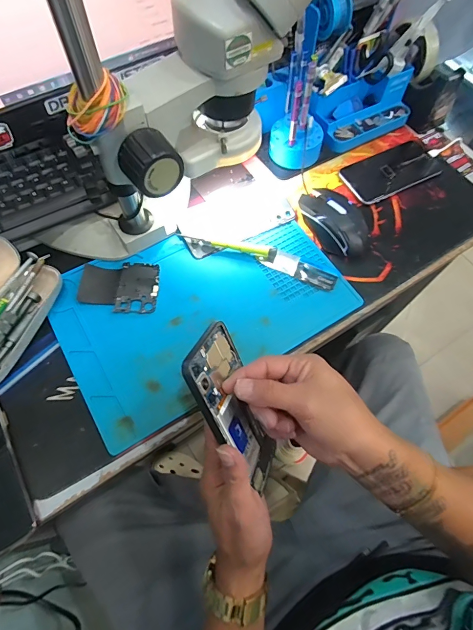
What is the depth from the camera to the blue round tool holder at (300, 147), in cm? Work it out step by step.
Opposite edges: (268, 142), (322, 142)
True size across the line of sight ≈ 7.9 cm
Apparent size = 322 − 268 = 54 px
Focal length ≈ 370 px
Distance from the camera = focal length × true size / apparent size = 370 × 7.9 / 54 = 54.1 cm
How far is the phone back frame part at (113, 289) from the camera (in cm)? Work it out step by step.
Opposite edges: (78, 286), (159, 289)
True size across the line of sight ≈ 10.0 cm
Apparent size = √((159 − 78)² + (289 − 286)²) = 81 px
Distance from the camera = focal length × true size / apparent size = 370 × 10.0 / 81 = 45.7 cm
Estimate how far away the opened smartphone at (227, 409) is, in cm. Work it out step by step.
Opposite edges: (197, 340), (264, 488)
True size across the line of sight ≈ 14.8 cm
Apparent size = √((264 − 197)² + (488 − 340)²) = 162 px
Distance from the camera = focal length × true size / apparent size = 370 × 14.8 / 162 = 33.8 cm
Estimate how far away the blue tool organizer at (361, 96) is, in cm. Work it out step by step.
Opposite edges: (349, 47), (349, 150)
True size across the line of sight ≈ 15.9 cm
Apparent size = 150 − 47 = 103 px
Distance from the camera = focal length × true size / apparent size = 370 × 15.9 / 103 = 57.1 cm
